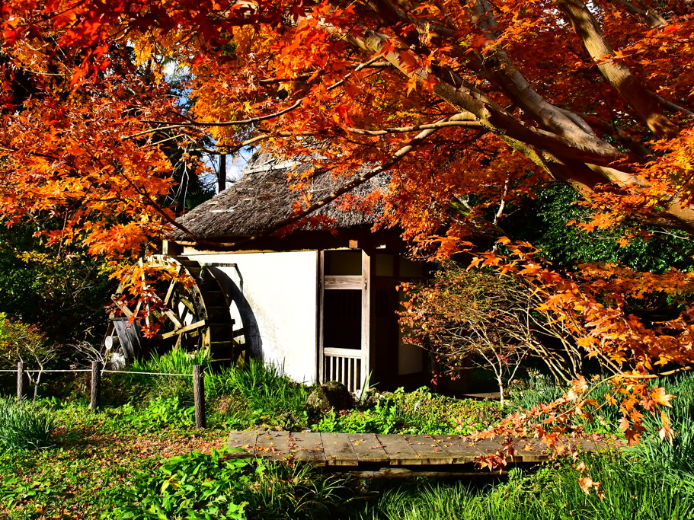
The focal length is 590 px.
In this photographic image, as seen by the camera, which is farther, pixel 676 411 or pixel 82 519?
pixel 676 411

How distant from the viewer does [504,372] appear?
34.4 ft

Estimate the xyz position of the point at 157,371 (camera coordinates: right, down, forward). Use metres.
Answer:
(-3.19, 1.87, 9.95)

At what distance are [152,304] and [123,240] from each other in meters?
4.52

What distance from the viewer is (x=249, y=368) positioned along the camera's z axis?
989 cm

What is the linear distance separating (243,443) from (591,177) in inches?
159

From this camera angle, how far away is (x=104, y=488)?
533 centimetres

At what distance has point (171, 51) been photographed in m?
6.79

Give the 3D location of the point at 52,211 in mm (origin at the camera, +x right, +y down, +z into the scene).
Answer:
(-2767, -459, 5559)

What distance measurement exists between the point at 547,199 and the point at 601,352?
6.53 m

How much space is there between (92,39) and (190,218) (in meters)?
8.99

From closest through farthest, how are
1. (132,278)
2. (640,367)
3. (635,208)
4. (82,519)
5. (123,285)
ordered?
(640,367) < (635,208) < (82,519) < (132,278) < (123,285)

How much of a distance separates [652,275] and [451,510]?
2912 mm

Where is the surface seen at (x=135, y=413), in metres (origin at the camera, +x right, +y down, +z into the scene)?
(-2.96, 2.14, 8.25)

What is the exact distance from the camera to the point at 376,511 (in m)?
5.52

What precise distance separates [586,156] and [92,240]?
6149mm

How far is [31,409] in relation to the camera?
271 inches

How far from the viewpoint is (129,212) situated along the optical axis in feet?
20.5

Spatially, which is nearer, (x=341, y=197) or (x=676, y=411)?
(x=676, y=411)

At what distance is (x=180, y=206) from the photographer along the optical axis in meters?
18.8

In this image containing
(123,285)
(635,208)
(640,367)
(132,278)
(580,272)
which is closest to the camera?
(640,367)

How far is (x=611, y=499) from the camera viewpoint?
14.9 ft

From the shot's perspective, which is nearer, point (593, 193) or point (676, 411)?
point (593, 193)
